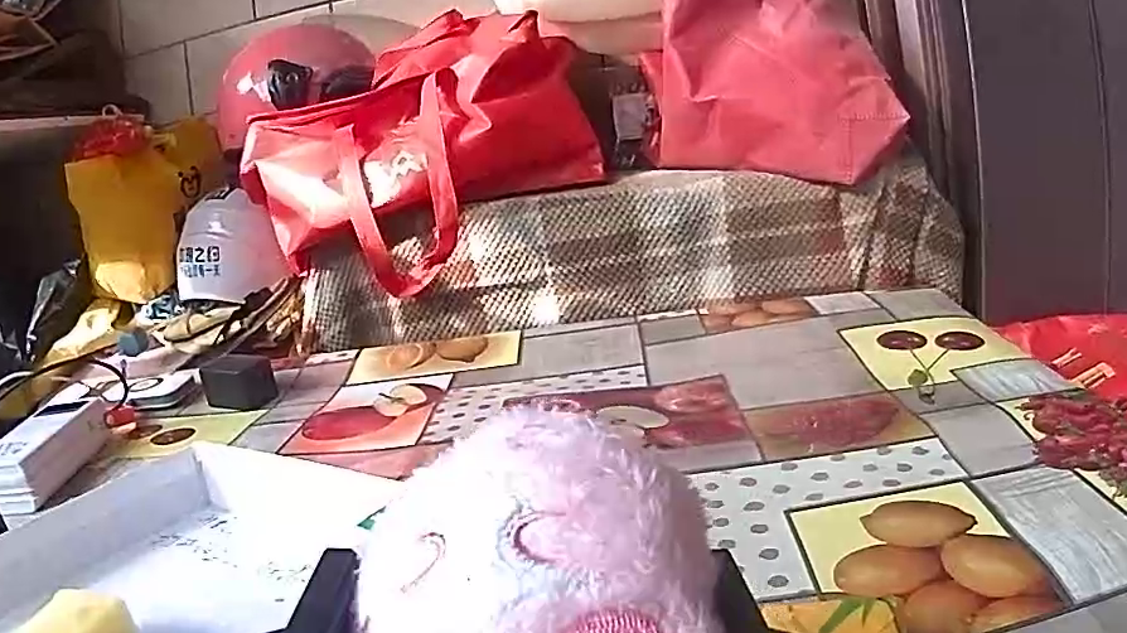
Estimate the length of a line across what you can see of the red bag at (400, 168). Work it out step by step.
Physical size ≈ 37.7 cm
Edge pixels: (279, 236), (566, 78)
Apparent size = sqrt((566 - 279)^2 + (236 - 78)^2) = 328 px
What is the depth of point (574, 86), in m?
0.94
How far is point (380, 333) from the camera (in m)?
0.90
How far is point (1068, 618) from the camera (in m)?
0.24
